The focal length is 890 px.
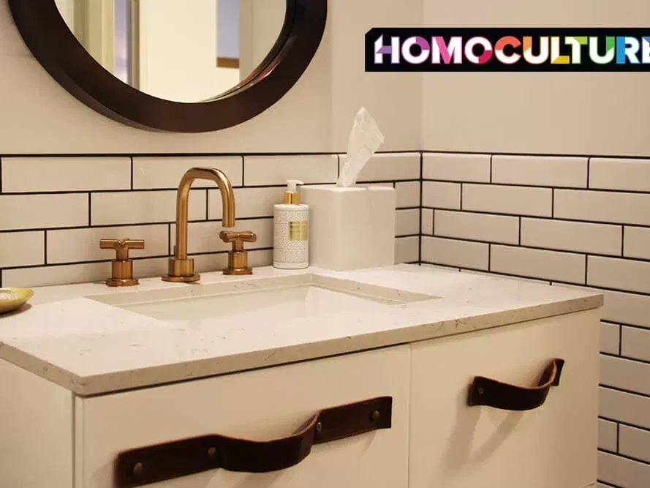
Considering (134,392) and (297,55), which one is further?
(297,55)

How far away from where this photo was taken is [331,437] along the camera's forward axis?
1.21 metres

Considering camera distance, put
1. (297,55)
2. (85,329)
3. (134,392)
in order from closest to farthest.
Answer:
(134,392), (85,329), (297,55)

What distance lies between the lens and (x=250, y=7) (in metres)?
1.79

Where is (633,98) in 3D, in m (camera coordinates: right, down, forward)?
(0.61, -0.29, 1.77)

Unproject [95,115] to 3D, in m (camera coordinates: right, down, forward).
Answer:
(-0.41, -0.23, 1.61)

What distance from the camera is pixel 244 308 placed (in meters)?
1.70

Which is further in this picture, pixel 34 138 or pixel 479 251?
pixel 479 251

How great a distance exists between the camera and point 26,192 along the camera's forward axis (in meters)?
1.55

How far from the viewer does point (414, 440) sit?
4.36 feet

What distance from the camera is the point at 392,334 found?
1280mm

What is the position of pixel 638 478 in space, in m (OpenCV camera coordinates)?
(0.64, 0.47, 1.80)

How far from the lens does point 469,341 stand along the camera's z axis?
4.58 ft

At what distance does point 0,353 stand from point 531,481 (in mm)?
887

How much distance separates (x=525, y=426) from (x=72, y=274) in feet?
2.76

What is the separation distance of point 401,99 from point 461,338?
887 mm

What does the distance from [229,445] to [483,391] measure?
474 mm

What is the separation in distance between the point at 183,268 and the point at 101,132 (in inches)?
11.4

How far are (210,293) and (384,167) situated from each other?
0.62m

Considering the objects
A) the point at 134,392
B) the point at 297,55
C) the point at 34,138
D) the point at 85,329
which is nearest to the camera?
the point at 134,392

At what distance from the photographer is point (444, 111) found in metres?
2.13

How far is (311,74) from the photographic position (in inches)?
76.3

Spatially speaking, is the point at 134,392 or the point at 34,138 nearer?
the point at 134,392
